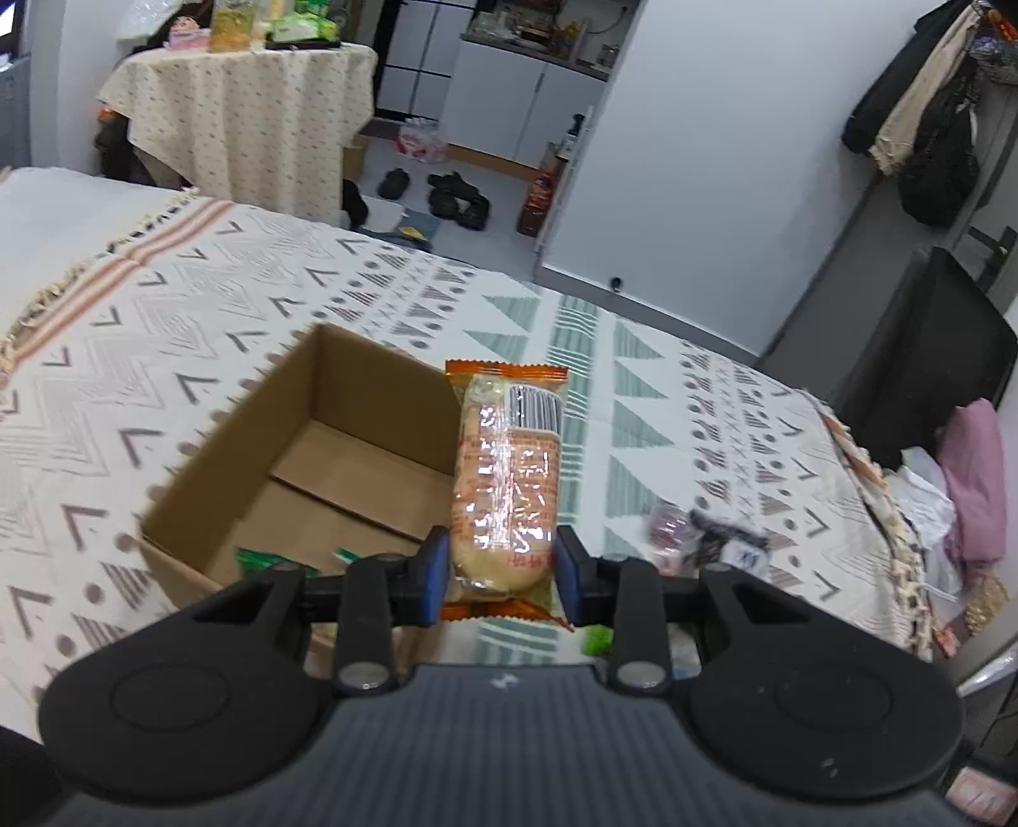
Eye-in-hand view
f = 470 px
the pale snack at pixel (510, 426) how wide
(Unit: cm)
Somewhere near 3 cm.
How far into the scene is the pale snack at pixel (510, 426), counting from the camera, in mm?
I'd say 160 mm.
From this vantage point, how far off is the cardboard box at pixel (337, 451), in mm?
Its depth is about 351 mm.
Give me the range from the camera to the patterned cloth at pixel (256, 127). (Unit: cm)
The depth is 64 cm.
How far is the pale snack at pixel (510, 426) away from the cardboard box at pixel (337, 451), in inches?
Roughly 9 in.
